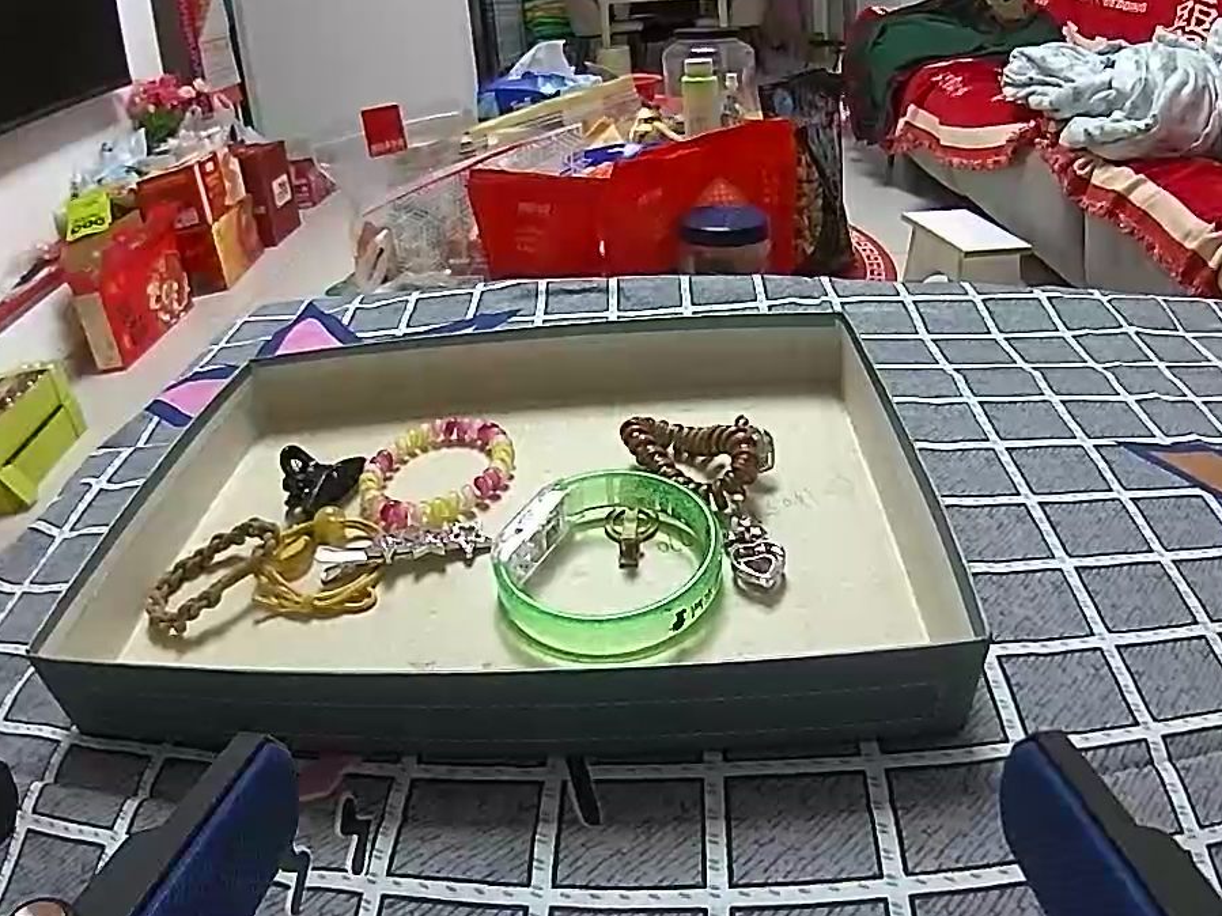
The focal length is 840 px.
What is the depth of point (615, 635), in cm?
24.3
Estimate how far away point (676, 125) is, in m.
1.094
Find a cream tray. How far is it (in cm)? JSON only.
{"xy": [476, 677], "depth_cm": 20.1}
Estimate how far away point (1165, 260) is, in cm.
108.9
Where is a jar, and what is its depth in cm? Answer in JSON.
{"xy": [725, 241], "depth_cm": 75.9}
